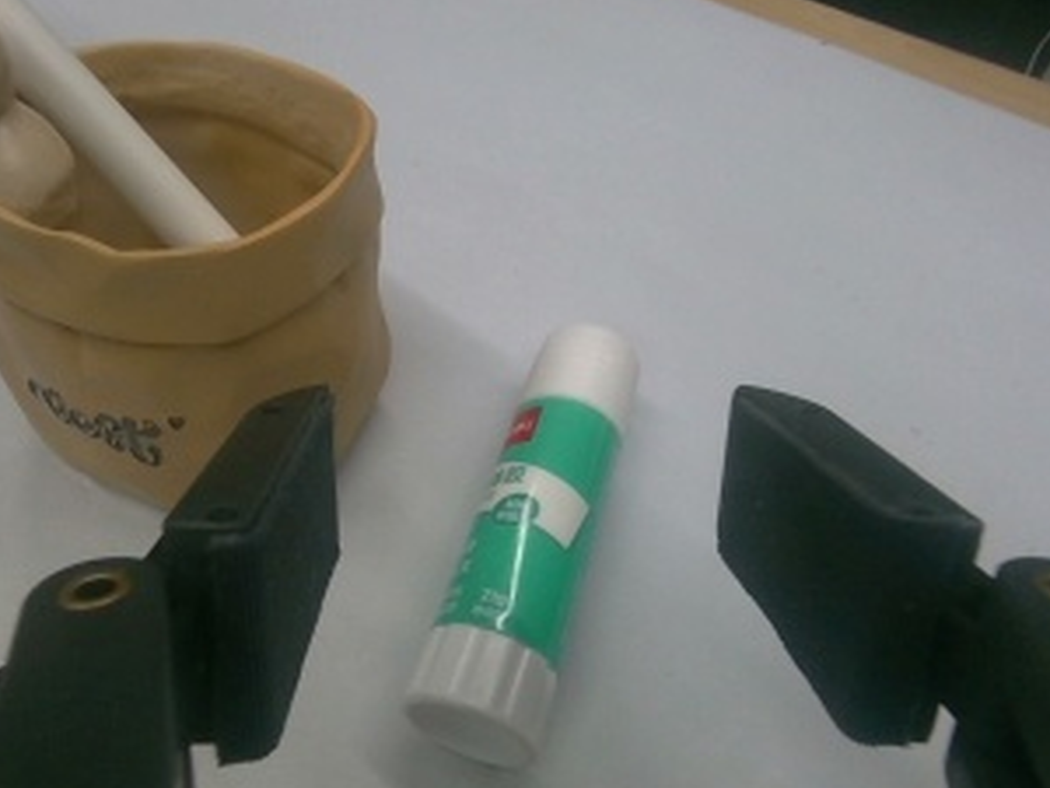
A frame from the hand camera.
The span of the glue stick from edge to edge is 2.2 cm.
